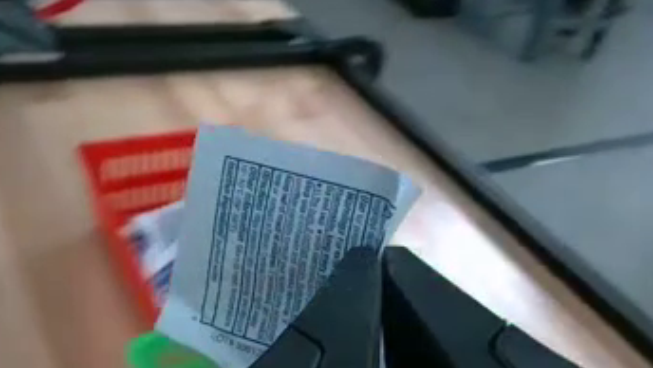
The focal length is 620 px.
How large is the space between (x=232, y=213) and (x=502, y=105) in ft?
9.353

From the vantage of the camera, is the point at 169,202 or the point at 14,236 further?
the point at 169,202

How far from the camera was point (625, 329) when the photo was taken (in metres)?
0.440

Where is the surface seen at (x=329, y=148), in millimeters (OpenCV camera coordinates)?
(3, -32, 559)

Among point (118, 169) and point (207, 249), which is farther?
point (118, 169)

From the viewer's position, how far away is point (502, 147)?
249.4 centimetres

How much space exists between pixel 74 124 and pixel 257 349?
437 mm

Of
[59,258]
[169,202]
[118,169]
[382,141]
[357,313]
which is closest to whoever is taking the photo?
[357,313]

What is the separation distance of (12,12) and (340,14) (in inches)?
114.41

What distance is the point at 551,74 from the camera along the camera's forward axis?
3268 millimetres

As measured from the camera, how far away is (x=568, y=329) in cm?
43.6

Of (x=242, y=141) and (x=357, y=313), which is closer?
(x=357, y=313)

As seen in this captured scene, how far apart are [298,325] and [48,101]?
50.4 centimetres

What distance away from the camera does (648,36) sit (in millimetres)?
4150

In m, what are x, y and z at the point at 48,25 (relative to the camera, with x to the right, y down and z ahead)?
(-0.256, -0.146, 0.566)

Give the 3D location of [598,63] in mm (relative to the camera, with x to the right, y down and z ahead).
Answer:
(1594, -706, 3566)

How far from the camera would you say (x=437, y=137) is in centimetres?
59.4

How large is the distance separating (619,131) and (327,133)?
267.7 cm

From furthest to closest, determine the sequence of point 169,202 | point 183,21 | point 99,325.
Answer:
point 183,21 → point 169,202 → point 99,325

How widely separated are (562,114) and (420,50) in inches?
30.38

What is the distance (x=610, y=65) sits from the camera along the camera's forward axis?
357.3 cm

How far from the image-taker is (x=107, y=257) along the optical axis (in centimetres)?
39.2

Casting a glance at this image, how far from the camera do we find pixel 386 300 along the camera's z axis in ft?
0.294
